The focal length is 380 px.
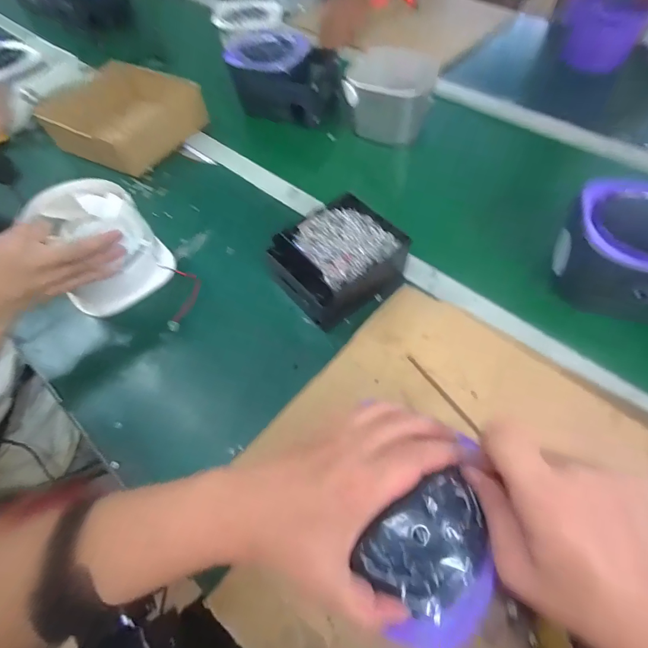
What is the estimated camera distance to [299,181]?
83.5cm

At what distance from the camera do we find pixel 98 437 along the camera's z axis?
16.93 inches

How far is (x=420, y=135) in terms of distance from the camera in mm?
818

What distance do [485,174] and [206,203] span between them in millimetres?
592

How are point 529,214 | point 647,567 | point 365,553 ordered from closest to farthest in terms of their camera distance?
point 647,567 < point 365,553 < point 529,214

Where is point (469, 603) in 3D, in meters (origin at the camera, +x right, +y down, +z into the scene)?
(0.089, 0.171, 0.235)

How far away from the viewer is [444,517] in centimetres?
25.4

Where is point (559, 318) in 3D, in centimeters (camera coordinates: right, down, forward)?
(48.5, -1.1, 77.0)

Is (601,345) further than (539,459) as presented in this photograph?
Yes

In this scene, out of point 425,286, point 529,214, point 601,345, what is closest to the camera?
point 425,286

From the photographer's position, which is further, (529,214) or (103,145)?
(529,214)

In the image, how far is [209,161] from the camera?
684mm

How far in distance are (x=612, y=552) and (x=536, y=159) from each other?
0.786 metres

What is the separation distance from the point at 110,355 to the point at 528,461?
0.470 m

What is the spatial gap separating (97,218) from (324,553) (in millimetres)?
484

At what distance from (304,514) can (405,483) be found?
6.4cm

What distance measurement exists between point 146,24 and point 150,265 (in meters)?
0.868

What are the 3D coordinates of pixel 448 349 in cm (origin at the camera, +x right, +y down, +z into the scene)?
(14.1, 2.8, 42.8)

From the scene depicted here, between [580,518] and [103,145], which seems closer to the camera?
[580,518]

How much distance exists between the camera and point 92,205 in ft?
1.644

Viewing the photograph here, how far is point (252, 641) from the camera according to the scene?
314mm

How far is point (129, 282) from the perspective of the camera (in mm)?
526

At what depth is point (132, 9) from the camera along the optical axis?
1027 millimetres
